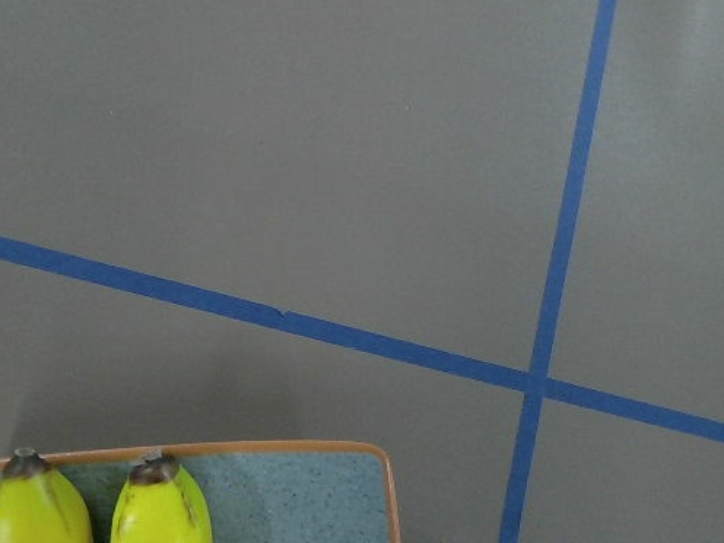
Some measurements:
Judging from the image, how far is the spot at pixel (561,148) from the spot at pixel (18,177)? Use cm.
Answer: 27.2cm
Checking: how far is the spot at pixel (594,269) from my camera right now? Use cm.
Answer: 36.0cm
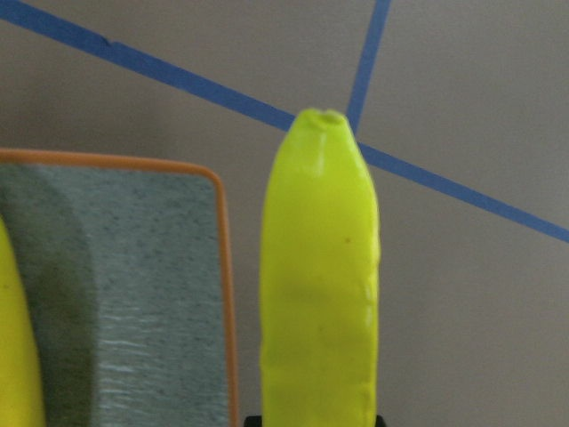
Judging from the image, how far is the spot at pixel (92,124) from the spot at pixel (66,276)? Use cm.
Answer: 7.8cm
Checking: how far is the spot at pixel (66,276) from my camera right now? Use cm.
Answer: 14.4cm
